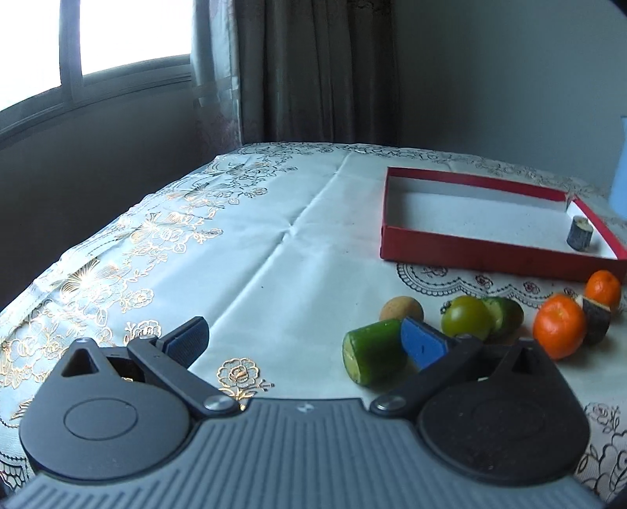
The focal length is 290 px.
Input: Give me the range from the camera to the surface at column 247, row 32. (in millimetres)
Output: Close to 595 millimetres.
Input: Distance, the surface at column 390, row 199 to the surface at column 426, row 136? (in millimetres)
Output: 1027 millimetres or so.
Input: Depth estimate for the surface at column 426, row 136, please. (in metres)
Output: The depth is 1.181 metres.
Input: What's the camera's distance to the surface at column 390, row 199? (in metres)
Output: 0.368 metres, roughly.
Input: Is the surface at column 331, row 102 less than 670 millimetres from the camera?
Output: no
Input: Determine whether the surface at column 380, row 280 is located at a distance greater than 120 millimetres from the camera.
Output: yes
